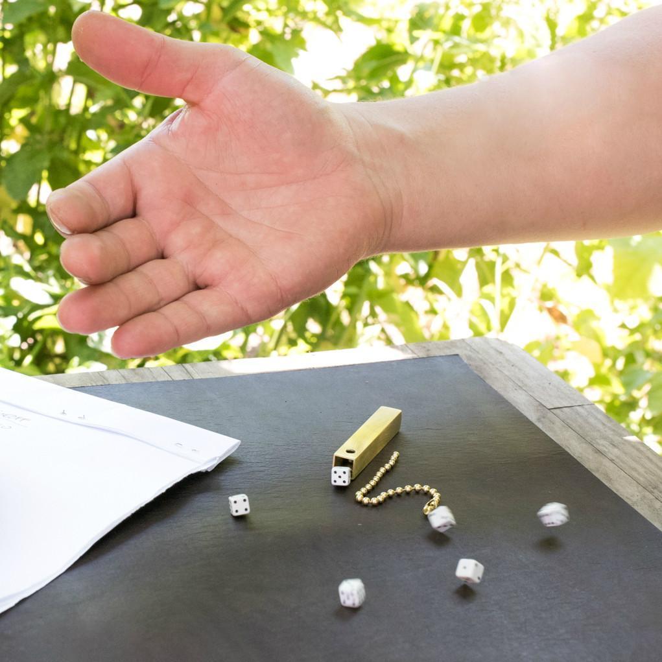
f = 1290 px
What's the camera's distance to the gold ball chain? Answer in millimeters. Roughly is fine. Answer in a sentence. It's 340 millimeters away.
